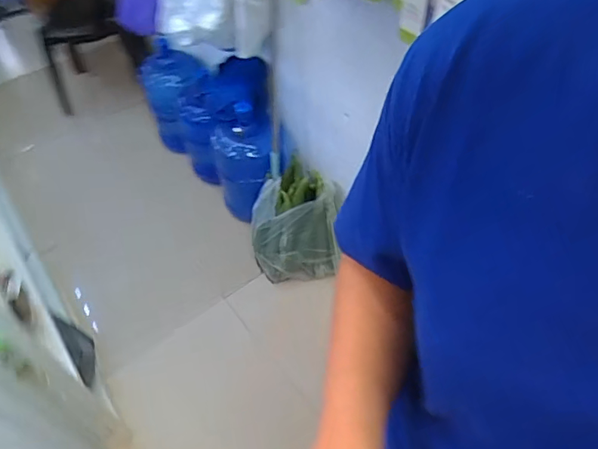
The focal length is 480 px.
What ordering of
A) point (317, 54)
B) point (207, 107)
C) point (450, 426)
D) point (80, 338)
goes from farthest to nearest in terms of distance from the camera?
point (207, 107) → point (80, 338) → point (317, 54) → point (450, 426)

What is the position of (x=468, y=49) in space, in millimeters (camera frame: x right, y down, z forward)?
(86, -89, 242)

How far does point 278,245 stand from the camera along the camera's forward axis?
1.611 meters

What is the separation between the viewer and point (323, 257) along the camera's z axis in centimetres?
163.8

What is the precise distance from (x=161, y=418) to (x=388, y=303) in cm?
139.3

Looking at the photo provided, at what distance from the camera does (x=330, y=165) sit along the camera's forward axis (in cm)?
155.5

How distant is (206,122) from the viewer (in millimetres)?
1717

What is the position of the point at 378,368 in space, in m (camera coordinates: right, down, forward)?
(0.063, 0.114, 0.376)

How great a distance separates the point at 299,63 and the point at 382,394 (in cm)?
106.8

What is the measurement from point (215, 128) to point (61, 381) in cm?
94.7

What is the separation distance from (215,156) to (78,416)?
0.926 metres

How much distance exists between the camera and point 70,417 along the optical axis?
3.648 feet

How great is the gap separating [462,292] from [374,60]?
43.17 inches

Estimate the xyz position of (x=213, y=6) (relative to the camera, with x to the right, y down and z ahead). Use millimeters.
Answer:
(-252, -644, 1411)

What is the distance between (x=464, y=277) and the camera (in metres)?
0.267

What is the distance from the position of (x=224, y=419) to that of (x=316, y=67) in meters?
1.213

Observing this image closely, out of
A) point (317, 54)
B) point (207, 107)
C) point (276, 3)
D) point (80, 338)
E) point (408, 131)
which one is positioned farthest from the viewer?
point (207, 107)

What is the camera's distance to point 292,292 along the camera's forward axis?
1735mm

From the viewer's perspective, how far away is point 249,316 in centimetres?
170.5

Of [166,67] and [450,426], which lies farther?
[166,67]

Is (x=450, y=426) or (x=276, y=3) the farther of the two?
(x=276, y=3)

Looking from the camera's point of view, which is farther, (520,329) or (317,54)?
(317,54)

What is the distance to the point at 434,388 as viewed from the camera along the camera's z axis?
1.089ft
